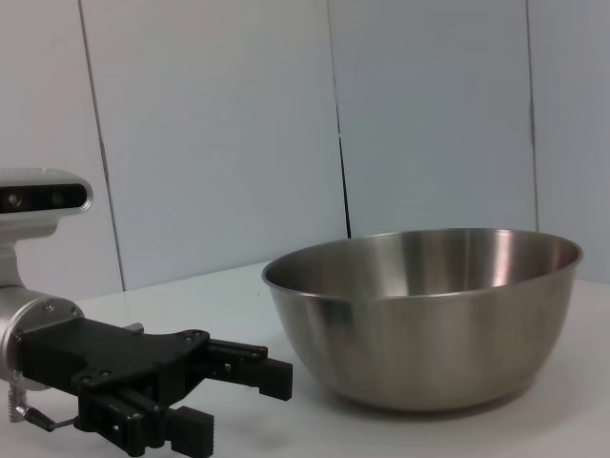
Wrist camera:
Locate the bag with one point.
No bag in view, so I can't say.

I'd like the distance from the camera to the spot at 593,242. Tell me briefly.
645 mm, roughly.

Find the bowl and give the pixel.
429,316

